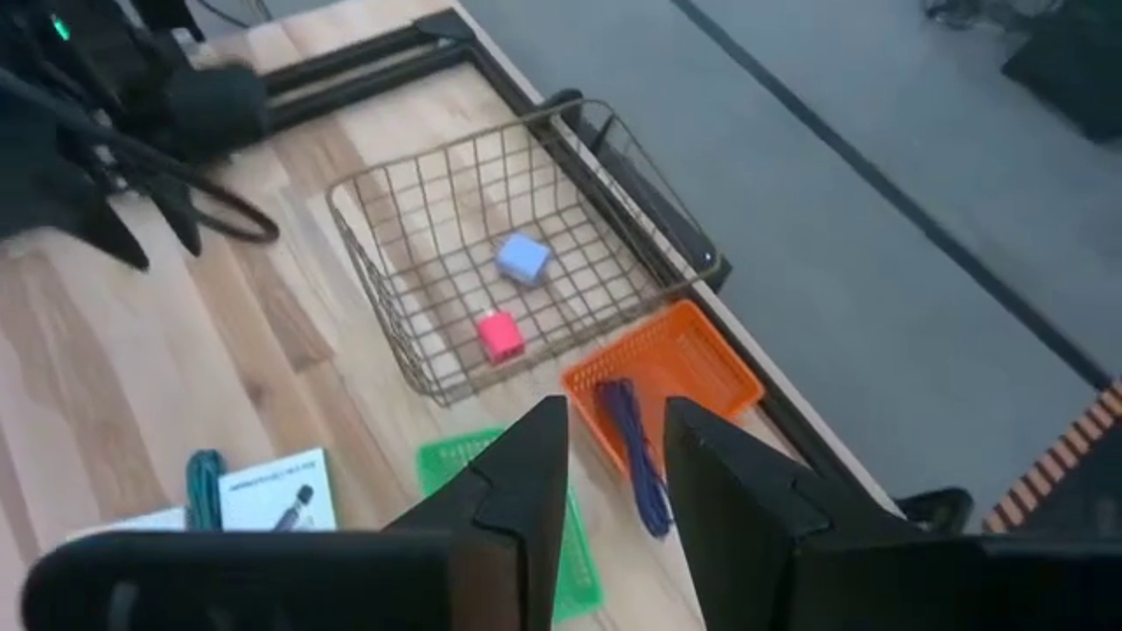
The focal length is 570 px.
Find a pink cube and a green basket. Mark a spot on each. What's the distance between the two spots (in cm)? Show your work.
Pink cube: pixel (500, 335), depth ≈ 53.4 cm
Green basket: pixel (446, 454), depth ≈ 47.4 cm
Offset in the image plane ≈ 10.5 cm
Depth offset = 53.4 - 47.4 = 6.0 cm
Straight-line distance = √(offset in the image plane² + depth offset²) = √(10.5² + 6.0²) = 12.1 cm
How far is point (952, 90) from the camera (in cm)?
220.0
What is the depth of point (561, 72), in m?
2.00
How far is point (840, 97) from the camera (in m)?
2.11
